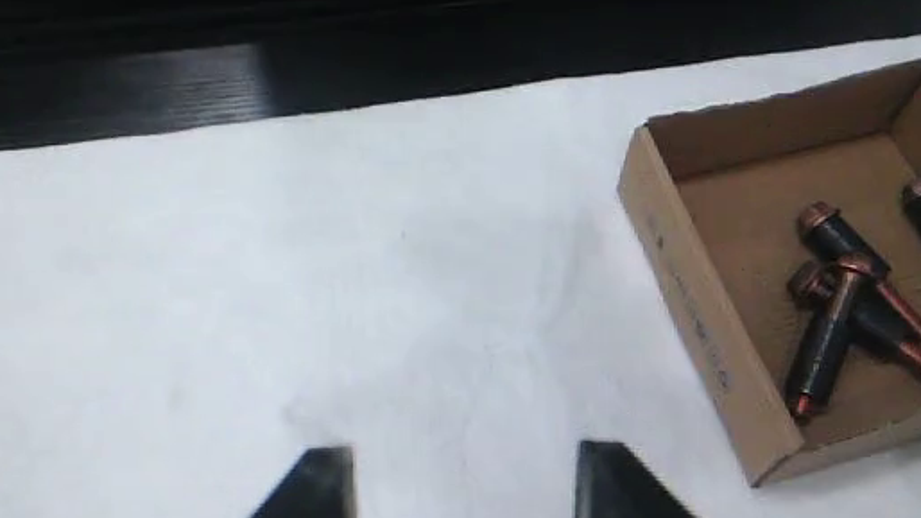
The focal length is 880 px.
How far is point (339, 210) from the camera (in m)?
0.437
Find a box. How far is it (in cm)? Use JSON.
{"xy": [715, 183], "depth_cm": 43.5}
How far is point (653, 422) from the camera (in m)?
0.384
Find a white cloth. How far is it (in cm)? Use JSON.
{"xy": [126, 325], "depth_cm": 40.2}
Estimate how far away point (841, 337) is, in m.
0.377
